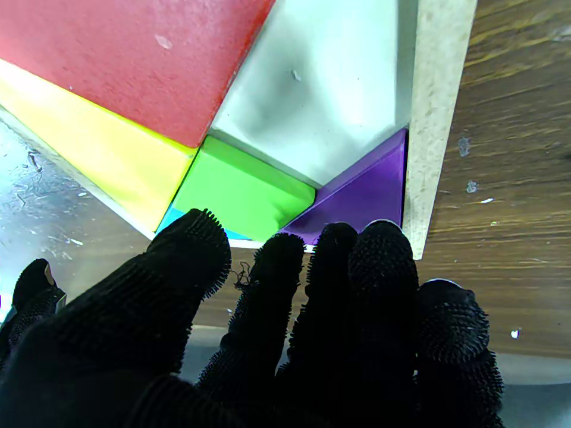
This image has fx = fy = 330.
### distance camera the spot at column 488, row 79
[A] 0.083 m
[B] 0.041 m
[A] 0.083 m

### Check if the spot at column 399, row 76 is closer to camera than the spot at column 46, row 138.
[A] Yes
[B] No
[A] Yes

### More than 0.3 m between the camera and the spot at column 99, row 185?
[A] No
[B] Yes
[A] No

